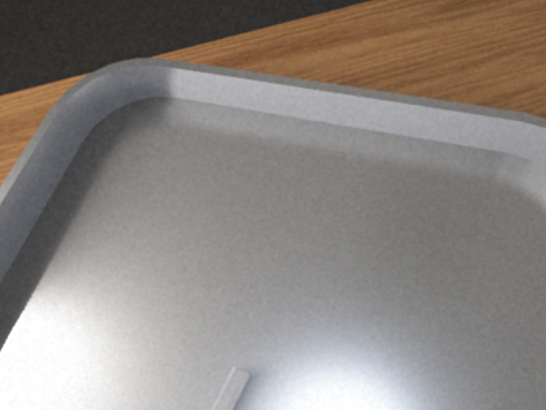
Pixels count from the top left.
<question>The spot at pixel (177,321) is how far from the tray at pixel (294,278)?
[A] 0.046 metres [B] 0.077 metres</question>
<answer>A</answer>
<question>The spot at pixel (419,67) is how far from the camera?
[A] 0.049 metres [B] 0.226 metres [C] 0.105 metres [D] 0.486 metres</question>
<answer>B</answer>
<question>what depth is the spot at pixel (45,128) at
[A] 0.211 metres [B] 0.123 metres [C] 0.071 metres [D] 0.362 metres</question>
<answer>A</answer>
